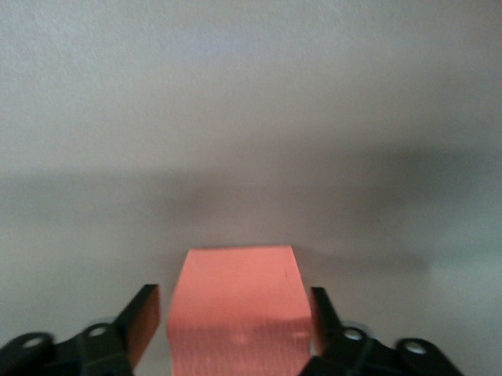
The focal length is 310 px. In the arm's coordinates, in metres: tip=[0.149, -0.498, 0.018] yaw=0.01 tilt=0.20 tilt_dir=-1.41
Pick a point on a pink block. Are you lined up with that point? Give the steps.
Pink block: at (239, 316)
Spot straight below the gripper: (234, 306)
Error right in the image ≈ 0.004 m
Error up in the image ≈ 0.021 m (measured parallel to the ground, though from here the point appears below the landing spot)
Image right, in the arm's axes = (cos(yaw), sin(yaw)) = (cos(0.01), sin(0.01)) = (1.000, 0.010)
Image up, in the arm's axes = (-sin(yaw), cos(yaw)) = (-0.010, 1.000)
Move = error right · image right + error up · image up = 0.004 · (1.000, 0.010) + 0.021 · (-0.010, 1.000) = (0.004, 0.021) m
New position = tip + move = (0.149, -0.498) + (0.004, 0.021) = (0.153, -0.477) m
Length of the move = √(0.004² + 0.021²) = 0.021 m
Lined up (within 0.02 m)? 0.021 ≥ 0.02, so no
